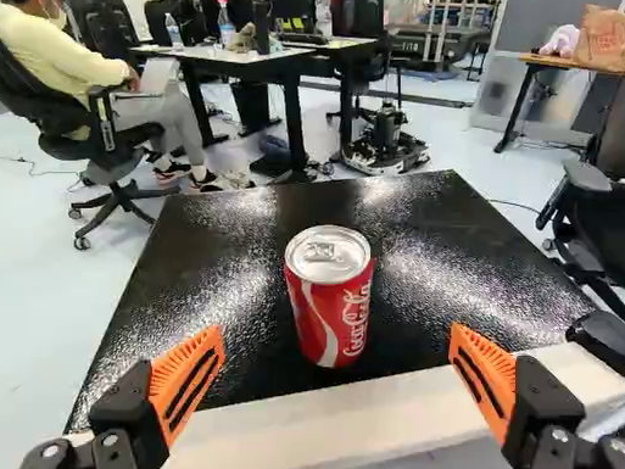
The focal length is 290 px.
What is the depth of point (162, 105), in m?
1.49
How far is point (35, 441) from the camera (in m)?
0.90
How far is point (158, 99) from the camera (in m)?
1.47
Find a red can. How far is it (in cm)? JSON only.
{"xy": [328, 300], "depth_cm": 17.4}
